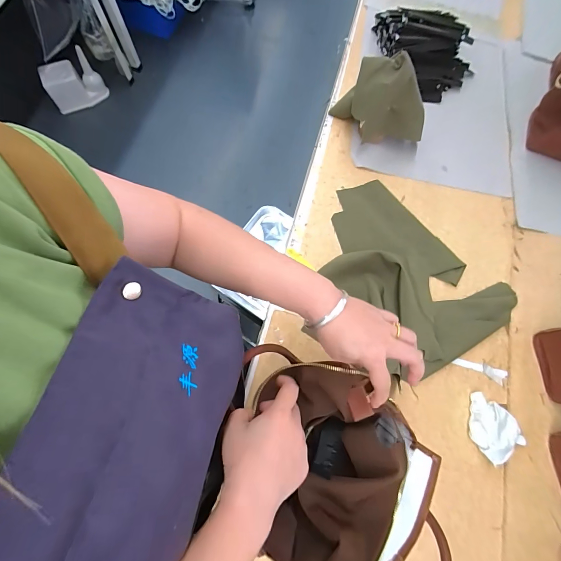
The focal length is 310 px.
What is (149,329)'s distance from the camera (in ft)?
0.69

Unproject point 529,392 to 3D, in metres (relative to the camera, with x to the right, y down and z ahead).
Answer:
(0.438, 0.198, 0.542)

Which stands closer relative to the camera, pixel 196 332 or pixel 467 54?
pixel 196 332

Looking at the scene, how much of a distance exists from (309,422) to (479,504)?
336 mm

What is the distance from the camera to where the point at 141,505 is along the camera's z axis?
176 millimetres

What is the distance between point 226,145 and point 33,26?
3.180ft

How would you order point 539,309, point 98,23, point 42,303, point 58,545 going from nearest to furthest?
point 58,545 < point 42,303 < point 539,309 < point 98,23

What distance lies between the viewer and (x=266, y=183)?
1789 millimetres

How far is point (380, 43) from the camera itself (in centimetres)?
75.8

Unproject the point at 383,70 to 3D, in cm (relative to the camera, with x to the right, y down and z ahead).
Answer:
(18.1, -36.6, 53.8)

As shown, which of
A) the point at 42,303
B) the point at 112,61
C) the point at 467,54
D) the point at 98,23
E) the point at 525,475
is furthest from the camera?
the point at 112,61

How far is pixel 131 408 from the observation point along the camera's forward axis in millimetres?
181

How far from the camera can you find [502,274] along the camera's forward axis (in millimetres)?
609

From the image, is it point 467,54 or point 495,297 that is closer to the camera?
point 495,297

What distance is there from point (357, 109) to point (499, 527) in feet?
2.47

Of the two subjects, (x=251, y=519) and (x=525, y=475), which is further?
(x=525, y=475)

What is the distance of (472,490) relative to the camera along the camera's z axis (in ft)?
1.63

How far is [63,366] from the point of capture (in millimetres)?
161

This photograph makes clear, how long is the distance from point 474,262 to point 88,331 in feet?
2.19

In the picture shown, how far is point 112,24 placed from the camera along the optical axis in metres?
1.33

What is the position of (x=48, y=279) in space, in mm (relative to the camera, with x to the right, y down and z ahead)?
(-128, 0, 170)

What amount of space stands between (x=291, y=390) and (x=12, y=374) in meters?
0.25

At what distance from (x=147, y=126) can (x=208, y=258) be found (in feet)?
5.97
